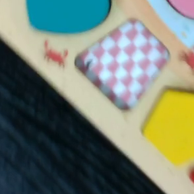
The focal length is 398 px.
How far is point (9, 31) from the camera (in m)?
0.18
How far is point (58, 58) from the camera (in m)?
0.18
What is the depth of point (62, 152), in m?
0.19
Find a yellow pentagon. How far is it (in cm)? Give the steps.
Pixel: (184, 126)
Opposite edges: (177, 164), (189, 92)
Apparent size = √((189 − 177)² + (164 − 92)²) = 73 px
Physical size ≈ 3.6 cm
Depth = focal length × physical size / apparent size = 398 × 3.6 / 73 = 19.6 cm
